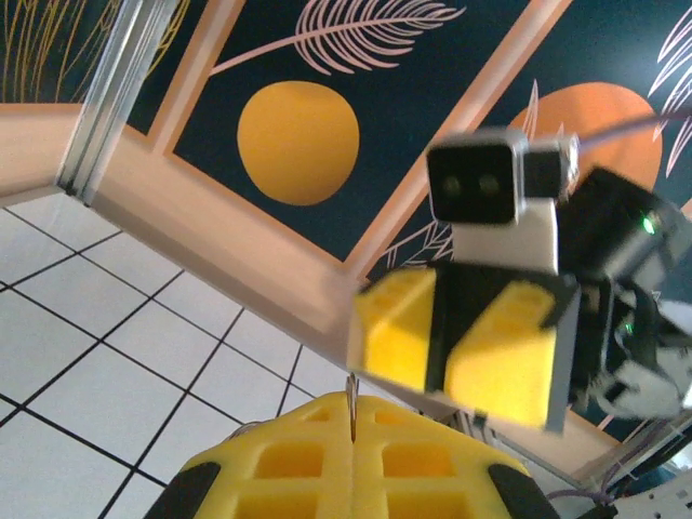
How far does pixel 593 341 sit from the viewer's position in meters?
0.187

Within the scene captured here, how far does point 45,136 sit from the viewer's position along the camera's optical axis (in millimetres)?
552

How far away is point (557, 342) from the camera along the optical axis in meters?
0.142

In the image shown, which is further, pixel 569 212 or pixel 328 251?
pixel 328 251

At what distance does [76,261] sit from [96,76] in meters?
0.262

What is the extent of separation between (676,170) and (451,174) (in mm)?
567

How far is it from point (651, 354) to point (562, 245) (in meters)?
0.080

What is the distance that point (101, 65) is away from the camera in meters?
0.566

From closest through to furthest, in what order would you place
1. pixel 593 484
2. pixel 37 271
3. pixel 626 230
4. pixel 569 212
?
1. pixel 626 230
2. pixel 569 212
3. pixel 37 271
4. pixel 593 484

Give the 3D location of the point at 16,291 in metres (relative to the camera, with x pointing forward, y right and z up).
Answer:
(0.416, -0.321, -0.029)

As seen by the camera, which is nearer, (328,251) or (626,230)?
(626,230)

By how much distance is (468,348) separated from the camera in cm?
13.8

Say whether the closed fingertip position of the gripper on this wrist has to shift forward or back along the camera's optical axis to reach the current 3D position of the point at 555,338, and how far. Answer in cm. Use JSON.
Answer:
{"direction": "forward", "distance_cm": 4.6}

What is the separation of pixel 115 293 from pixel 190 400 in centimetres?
16.2

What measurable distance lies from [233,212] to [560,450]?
0.703 meters

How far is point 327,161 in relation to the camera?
0.626 m

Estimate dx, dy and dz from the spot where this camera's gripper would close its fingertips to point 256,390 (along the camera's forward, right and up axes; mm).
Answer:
(406, -103, -117)

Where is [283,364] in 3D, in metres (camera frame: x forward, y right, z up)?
(0.567, -0.080, -0.136)

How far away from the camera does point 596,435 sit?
2.430 ft

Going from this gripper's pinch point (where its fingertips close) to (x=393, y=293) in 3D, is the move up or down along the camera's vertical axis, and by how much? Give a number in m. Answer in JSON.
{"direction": "up", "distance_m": 0.021}

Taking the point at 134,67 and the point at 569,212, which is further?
the point at 134,67

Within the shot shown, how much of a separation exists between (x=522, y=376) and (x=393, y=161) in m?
0.515

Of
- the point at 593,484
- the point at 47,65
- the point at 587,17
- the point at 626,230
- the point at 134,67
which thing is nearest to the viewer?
the point at 626,230

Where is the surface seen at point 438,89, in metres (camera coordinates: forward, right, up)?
(0.578, 0.128, 0.234)

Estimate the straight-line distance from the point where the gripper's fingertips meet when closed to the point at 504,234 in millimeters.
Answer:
139

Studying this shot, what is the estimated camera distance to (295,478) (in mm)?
65

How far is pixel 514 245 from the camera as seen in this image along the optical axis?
199mm
